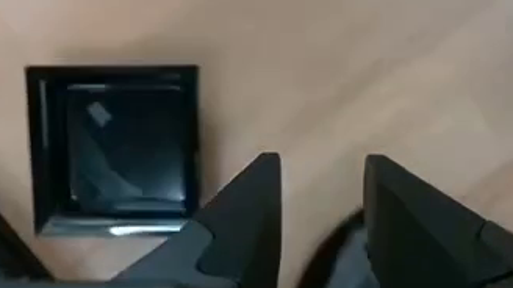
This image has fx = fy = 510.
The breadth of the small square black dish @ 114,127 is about 6 centimetres.
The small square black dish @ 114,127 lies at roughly 19 centimetres from the camera.
